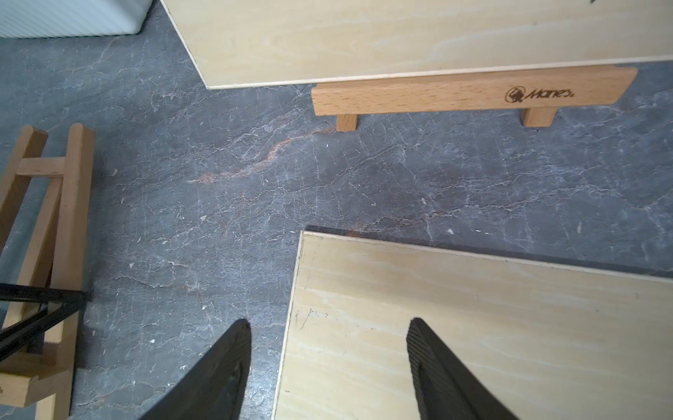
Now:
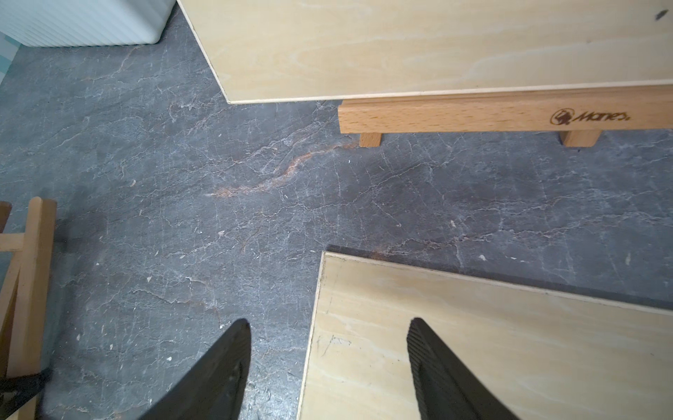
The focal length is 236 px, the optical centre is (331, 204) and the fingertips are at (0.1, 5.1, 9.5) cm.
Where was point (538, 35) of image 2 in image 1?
[490, 17]
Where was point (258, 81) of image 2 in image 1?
[234, 65]
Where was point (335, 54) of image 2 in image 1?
[307, 38]
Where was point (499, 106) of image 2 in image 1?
[459, 85]
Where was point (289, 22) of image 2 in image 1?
[261, 6]
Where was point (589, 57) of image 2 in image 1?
[536, 39]
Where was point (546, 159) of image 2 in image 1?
[508, 138]
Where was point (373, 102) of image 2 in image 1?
[344, 84]
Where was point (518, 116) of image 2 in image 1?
[476, 94]
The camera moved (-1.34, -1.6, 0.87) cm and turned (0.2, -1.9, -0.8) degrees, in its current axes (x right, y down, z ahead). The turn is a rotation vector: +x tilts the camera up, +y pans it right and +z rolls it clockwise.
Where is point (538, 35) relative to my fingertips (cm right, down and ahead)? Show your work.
In image 1: (490, 17)
Lens distortion: small
With the camera's turn undone = (490, 17) rotated by (-0.2, 1.9, 0.8) degrees = (504, 16)
Shift in x = 504 - 538 = -34 px
Pixels from centre = 504 - 331 = 173 px
Depth = (focal length * move right - pixels from centre * move ahead) / shift = (236 * (-1.34) - 173 * 0.87) / (-34) = (-316.24 - 150.51) / (-34) = -466.75 / (-34) = 13.7 cm
Right of the camera ~ 12.1 cm
Down from the camera ~ -9.2 cm
From the fingertips = (right, down, depth) - fingertips = (12.1, -9.2, 13.7) - (0.1, 5.1, 9.5) = (12.0, -14.3, 4.2) cm
Between the fingers? no
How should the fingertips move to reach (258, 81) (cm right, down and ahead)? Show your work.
In image 1: (234, 65)
Lens distortion: small
With the camera's turn undone = (234, 65) rotated by (-0.2, 1.9, 0.8) degrees = (245, 67)
Shift in y = 67 - 81 = -14 px
Pixels from centre = 67 - 204 = -137 px
Depth = (focal length * move down - pixels from centre * move ahead) / shift = (236 * (-1.6) - (-137) * 0.87) / (-14) = (-377.6 - (-119.19)) / (-14) = -258.41 / (-14) = 18.5 cm
Right of the camera ~ -5.7 cm
Down from the camera ~ -9.0 cm
From the fingertips = (right, down, depth) - fingertips = (-5.7, -9.0, 18.5) - (0.1, 5.1, 9.5) = (-5.8, -14.1, 9.0) cm
Between the fingers? no
